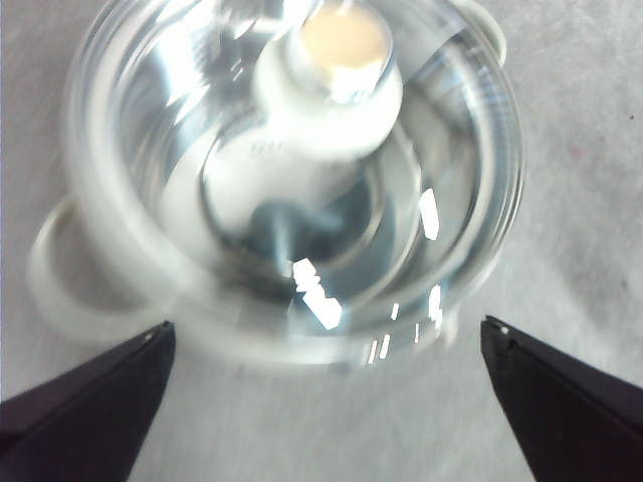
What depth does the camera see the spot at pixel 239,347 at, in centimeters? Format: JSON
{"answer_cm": 22.2}

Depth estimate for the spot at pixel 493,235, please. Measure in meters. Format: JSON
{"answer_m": 0.245}

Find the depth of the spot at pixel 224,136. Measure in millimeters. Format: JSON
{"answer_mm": 314}

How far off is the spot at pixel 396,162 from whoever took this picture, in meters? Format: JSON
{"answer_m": 0.348}

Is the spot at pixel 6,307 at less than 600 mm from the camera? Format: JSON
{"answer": true}

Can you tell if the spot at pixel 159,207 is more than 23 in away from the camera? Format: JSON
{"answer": false}

